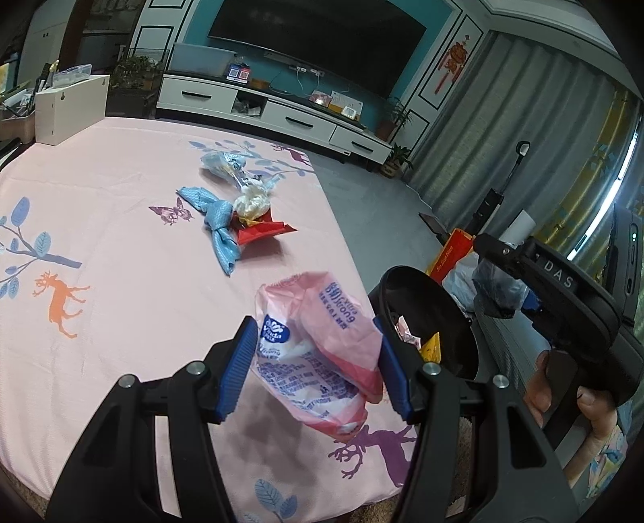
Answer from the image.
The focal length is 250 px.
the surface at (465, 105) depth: 73.2 inches
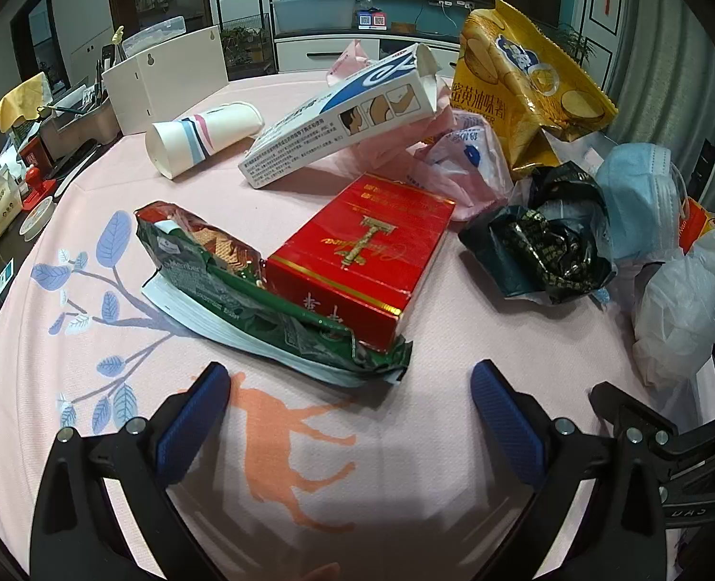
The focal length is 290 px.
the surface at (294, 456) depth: 3.8 inches
